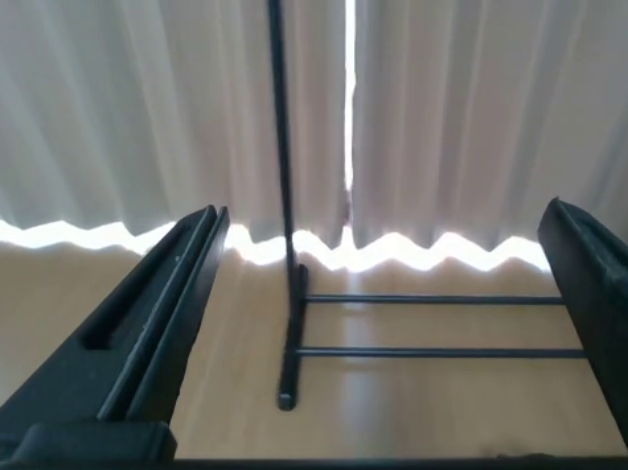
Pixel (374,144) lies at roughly 996mm from the camera.
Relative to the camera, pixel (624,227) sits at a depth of 1056mm.
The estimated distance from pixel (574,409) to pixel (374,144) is 689mm.
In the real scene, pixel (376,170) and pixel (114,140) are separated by 649mm, point to point.
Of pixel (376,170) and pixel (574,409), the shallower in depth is pixel (574,409).
